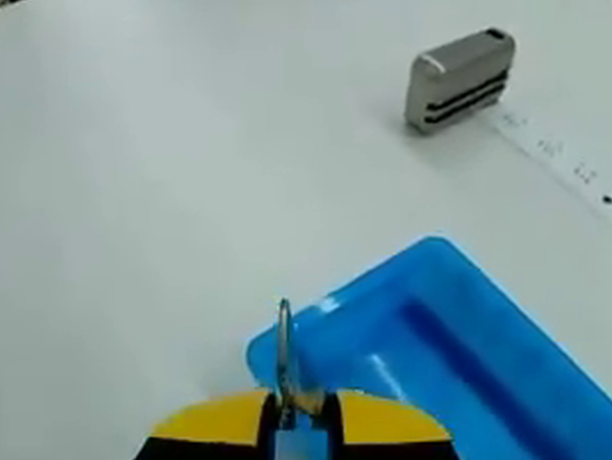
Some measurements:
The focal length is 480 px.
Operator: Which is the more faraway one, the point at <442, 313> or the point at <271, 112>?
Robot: the point at <271, 112>
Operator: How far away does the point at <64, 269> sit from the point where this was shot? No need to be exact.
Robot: 0.28m
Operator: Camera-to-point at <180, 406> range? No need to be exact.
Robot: 0.23m
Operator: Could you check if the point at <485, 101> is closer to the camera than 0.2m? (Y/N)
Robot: N
